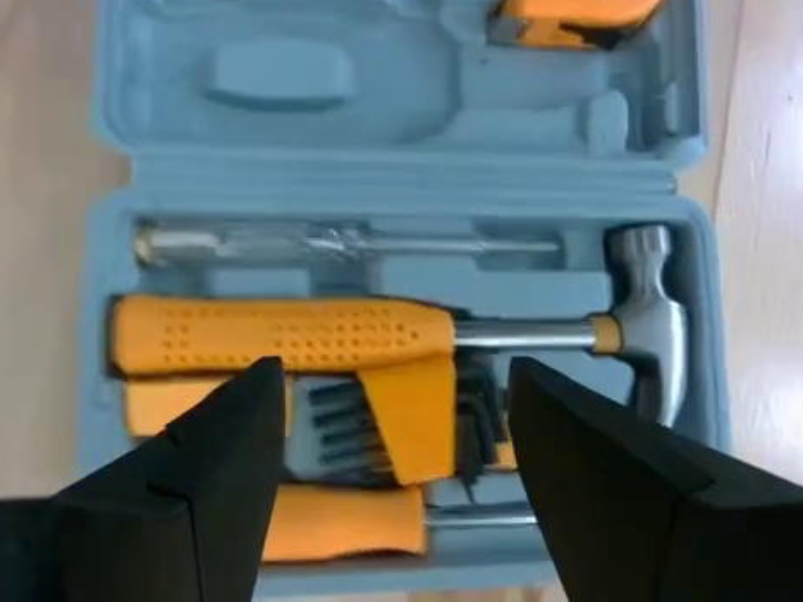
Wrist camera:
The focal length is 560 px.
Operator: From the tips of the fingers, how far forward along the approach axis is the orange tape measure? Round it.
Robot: 11 cm
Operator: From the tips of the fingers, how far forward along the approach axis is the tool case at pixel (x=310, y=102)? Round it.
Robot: 10 cm
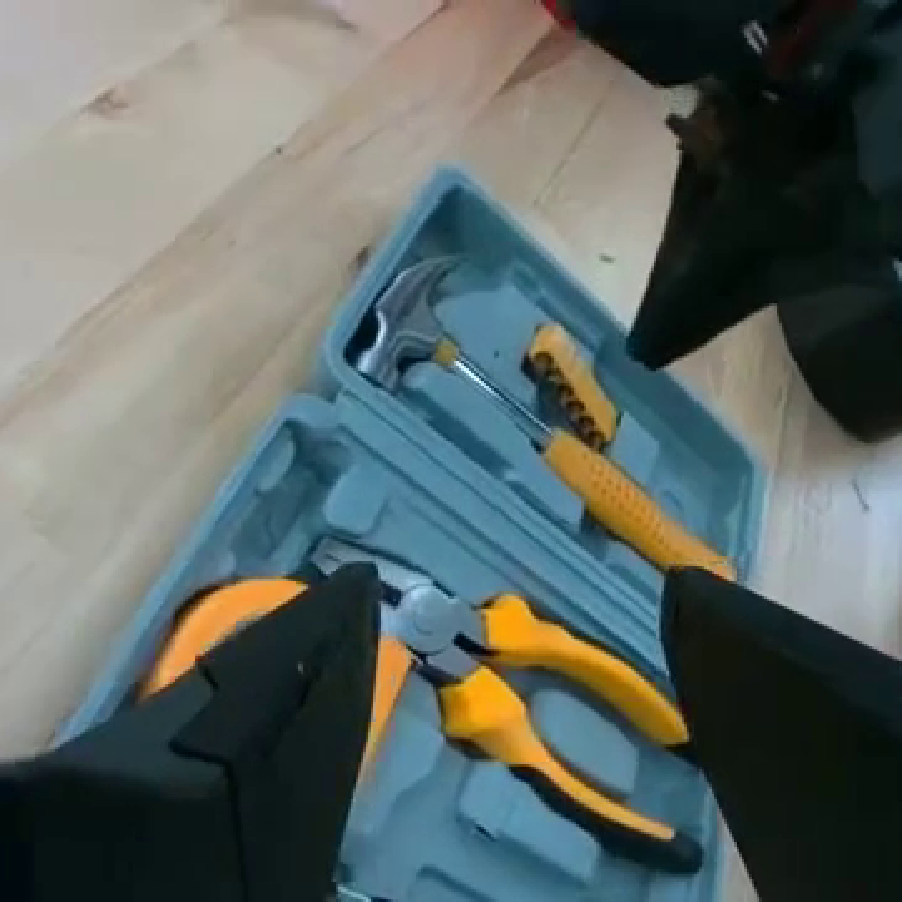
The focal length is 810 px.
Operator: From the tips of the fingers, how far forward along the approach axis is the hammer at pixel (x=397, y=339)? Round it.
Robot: 17 cm
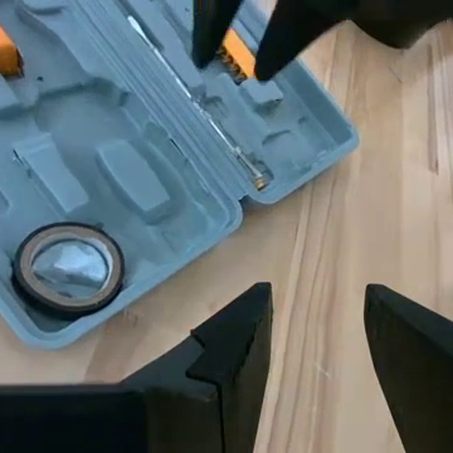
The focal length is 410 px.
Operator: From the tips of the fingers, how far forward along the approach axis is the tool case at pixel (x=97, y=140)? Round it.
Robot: 13 cm
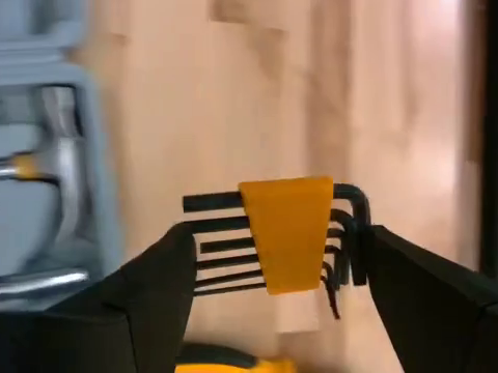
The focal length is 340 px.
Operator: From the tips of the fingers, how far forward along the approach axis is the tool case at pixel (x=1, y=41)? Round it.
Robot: 7 cm
